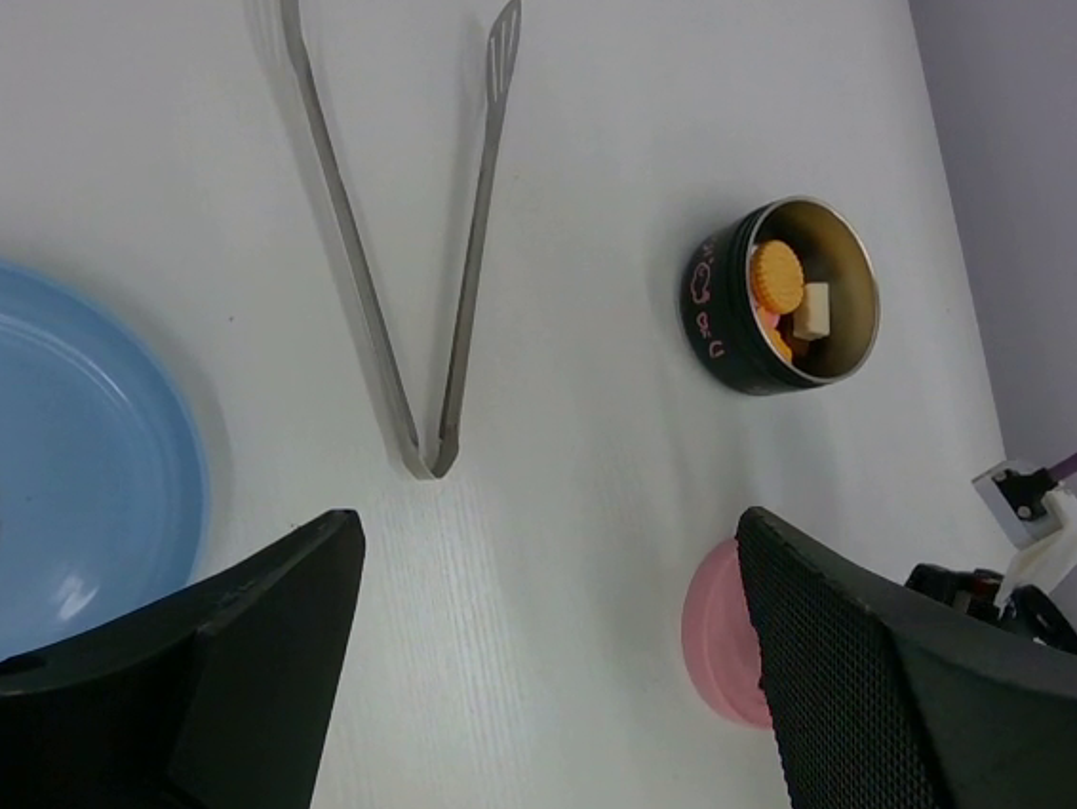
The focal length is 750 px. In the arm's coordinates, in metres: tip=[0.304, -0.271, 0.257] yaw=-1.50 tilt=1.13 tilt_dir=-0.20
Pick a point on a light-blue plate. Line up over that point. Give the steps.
Light-blue plate: at (61, 453)
Spot straight below the gripper: (302, 551)
Offset right in the image ≈ -0.103 m
Offset up in the image ≈ 0.038 m
Image right, in the arm's axes = (cos(yaw), sin(yaw)) = (cos(-1.50), sin(-1.50)) = (0.071, -0.997)
Image up, in the arm's axes = (-sin(yaw), cos(yaw)) = (0.997, 0.071)
Move = offset right × image right + offset up × image up = -0.103 × (0.071, -0.997) + 0.038 × (0.997, 0.071) = (0.031, 0.105) m
Goal = tip + move = (0.304, -0.271) + (0.031, 0.105) = (0.335, -0.166) m
Length of the move = √(0.031² + 0.105²) = 0.109 m
Lined up already (within 0.02 m)? 0.109 ≥ 0.02, so no
